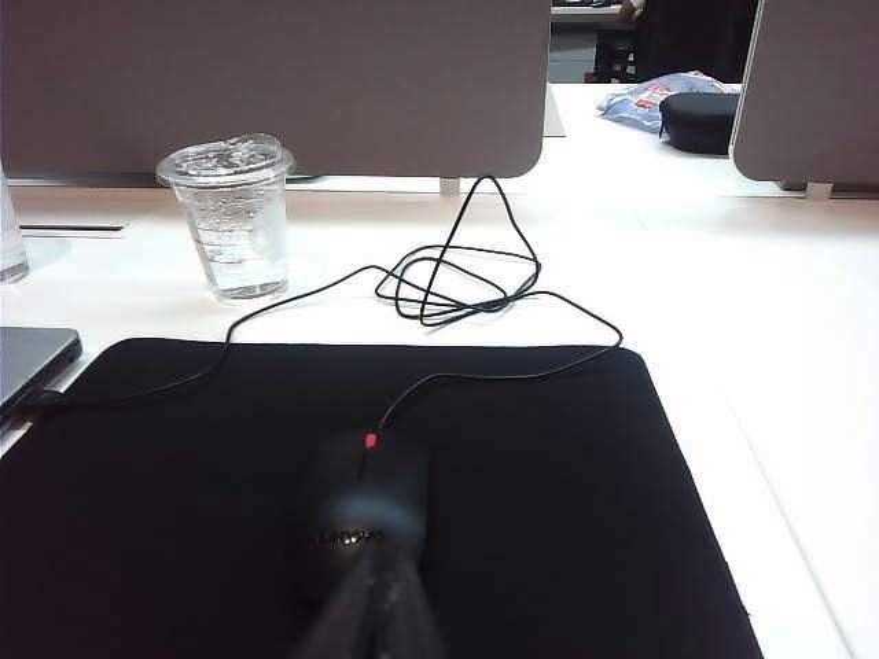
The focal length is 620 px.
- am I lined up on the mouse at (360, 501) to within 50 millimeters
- nope
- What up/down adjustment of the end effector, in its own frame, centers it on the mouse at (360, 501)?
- down: 116 millimeters
